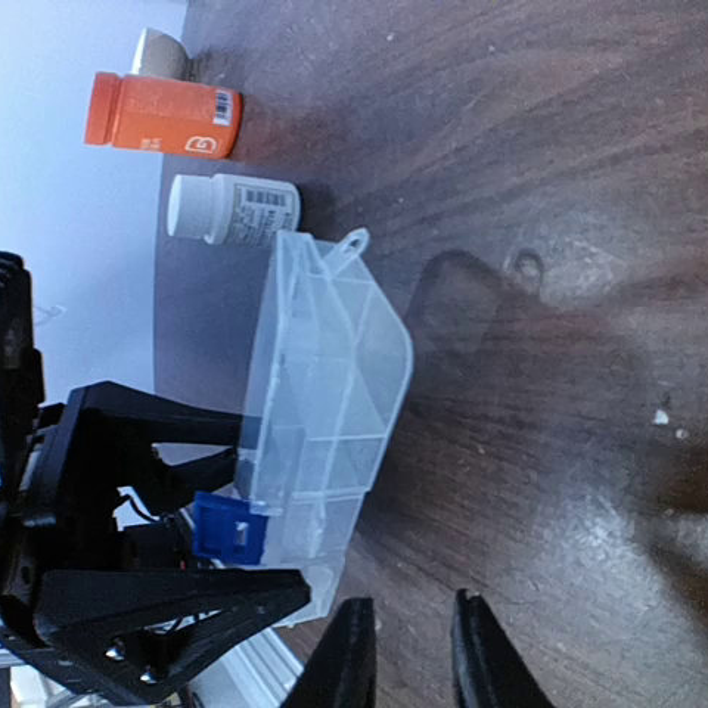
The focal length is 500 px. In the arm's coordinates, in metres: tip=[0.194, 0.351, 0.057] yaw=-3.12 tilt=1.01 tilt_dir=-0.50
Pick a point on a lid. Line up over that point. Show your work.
Lid: pixel (193, 192)
Going straight down, the gripper lands at: (553, 561)
Offset right in the picture ~ -0.136 m
Offset up in the picture ~ 0.128 m
Picture right, in the arm's axes = (cos(yaw), sin(yaw)) = (cos(-3.12), sin(-3.12)) = (-1.000, -0.022)
Picture up, in the arm's axes = (-sin(yaw), cos(yaw)) = (0.022, -1.000)
Move = offset right * picture right + offset up * picture up = -0.136 * (-1.000, -0.022) + 0.128 * (0.022, -1.000) = (0.139, -0.125) m
New position = tip + move = (0.194, 0.351) + (0.139, -0.125) = (0.333, 0.226) m
Distance to move = sqrt(0.139**2 + (-0.125)**2) = 0.187 m
Lined up before the move (within 0.02 m)? 0.187 >= 0.02, so no
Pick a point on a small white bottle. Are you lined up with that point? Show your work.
Small white bottle: pixel (219, 210)
Going straight down, the gripper lands at: (553, 561)
Offset right in the picture ~ -0.135 m
Offset up in the picture ~ 0.121 m
Picture right, in the arm's axes = (cos(yaw), sin(yaw)) = (cos(-3.12), sin(-3.12)) = (-1.000, -0.022)
Picture up, in the arm's axes = (-sin(yaw), cos(yaw)) = (0.022, -1.000)
Move = offset right * picture right + offset up * picture up = -0.135 * (-1.000, -0.022) + 0.121 * (0.022, -1.000) = (0.138, -0.118) m
New position = tip + move = (0.194, 0.351) + (0.138, -0.118) = (0.332, 0.233) m
Distance to move = sqrt(0.138**2 + (-0.118)**2) = 0.182 m
Lined up (within 0.02 m)? 0.182 >= 0.02, so no
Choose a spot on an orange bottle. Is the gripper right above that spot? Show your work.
Orange bottle: pixel (151, 114)
Going straight down, the gripper lands at: (553, 561)
Offset right in the picture ~ -0.235 m
Offset up in the picture ~ 0.216 m
Picture right, in the arm's axes = (cos(yaw), sin(yaw)) = (cos(-3.12), sin(-3.12)) = (-1.000, -0.022)
Picture up, in the arm's axes = (-sin(yaw), cos(yaw)) = (0.022, -1.000)
Move = offset right * picture right + offset up * picture up = -0.235 * (-1.000, -0.022) + 0.216 * (0.022, -1.000) = (0.240, -0.211) m
New position = tip + move = (0.194, 0.351) + (0.240, -0.211) = (0.434, 0.140) m
Distance to move = sqrt(0.240**2 + (-0.211)**2) = 0.320 m
Lined up (within 0.02 m)? 0.320 >= 0.02, so no
